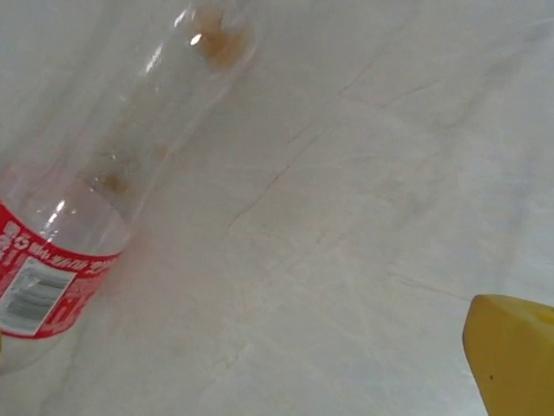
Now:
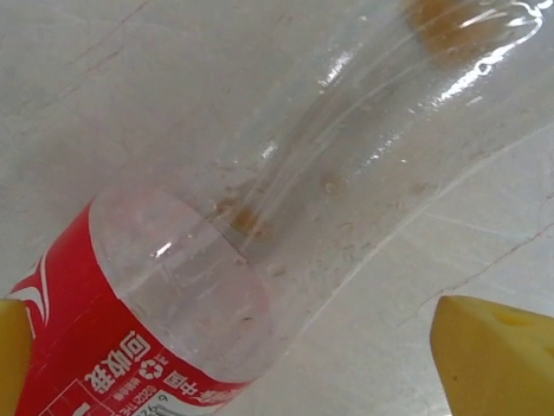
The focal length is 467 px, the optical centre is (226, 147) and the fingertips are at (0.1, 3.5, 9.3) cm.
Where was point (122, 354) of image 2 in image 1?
[5, 236]
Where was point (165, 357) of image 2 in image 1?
[27, 234]
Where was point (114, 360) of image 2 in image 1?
[1, 241]
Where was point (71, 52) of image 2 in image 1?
[8, 95]
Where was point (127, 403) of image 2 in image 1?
[11, 267]
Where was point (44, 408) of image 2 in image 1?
out of view
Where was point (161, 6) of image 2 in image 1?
[62, 58]
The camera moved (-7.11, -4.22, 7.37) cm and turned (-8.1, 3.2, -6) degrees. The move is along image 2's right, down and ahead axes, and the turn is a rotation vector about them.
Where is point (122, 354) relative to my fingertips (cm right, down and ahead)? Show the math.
In image 1: (5, 236)
Lens distortion: small
Corrected for the turn = (5, 236) rotated by (8.1, -3.2, 6) degrees = (-29, 145)
Parallax in y = 145 - 354 = -209 px
Pixels from centre = 145 - 147 = -2 px
Depth = (focal length * move down - pixels from centre * move ahead) / parallax = (467 * (-4.22) - (-2) * 7.37) / (-209) = (-1970.74 - (-14.74)) / (-209) = -1956 / (-209) = 9.4 cm
Right of the camera = (x - centre x) * depth / focal length = (122 - 226) * 9.4 / 467 = -2.1 cm
Down from the camera = (y - centre y) * depth / focal length = (354 - 147) * 9.4 / 467 = 4.2 cm
From the fingertips = (right, down, depth) - fingertips = (-2.1, 4.2, 9.4) - (0.1, 3.5, 9.3) = (-2.2, 0.7, 0.1) cm
Between the fingers? maybe
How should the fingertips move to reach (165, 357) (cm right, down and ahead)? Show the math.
In image 1: (27, 234)
Lens distortion: small
Corrected for the turn = (27, 234) rotated by (8.1, -3.2, 6) degrees = (-6, 146)
Parallax in y = 146 - 357 = -211 px
Pixels from centre = 146 - 147 = -1 px
Depth = (focal length * move down - pixels from centre * move ahead) / parallax = (467 * (-4.22) - (-1) * 7.37) / (-211) = (-1970.74 - (-7.37)) / (-211) = -1963.37 / (-211) = 9.3 cm
Right of the camera = (x - centre x) * depth / focal length = (165 - 226) * 9.3 / 467 = -1.2 cm
Down from the camera = (y - centre y) * depth / focal length = (357 - 147) * 9.3 / 467 = 4.2 cm
From the fingertips = (right, down, depth) - fingertips = (-1.2, 4.2, 9.3) - (0.1, 3.5, 9.3) = (-1.3, 0.7, 0.0) cm
Between the fingers? yes
